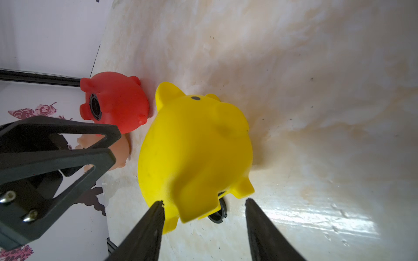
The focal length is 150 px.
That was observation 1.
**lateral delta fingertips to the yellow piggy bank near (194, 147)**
Left: 0.7 cm

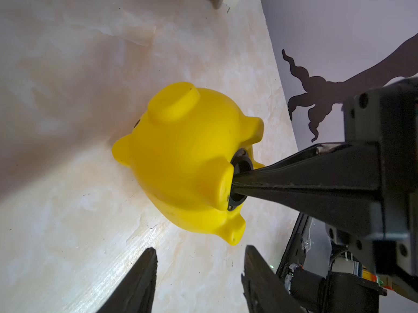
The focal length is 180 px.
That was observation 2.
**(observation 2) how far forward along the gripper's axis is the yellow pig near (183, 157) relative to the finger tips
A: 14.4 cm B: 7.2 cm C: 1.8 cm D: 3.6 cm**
D

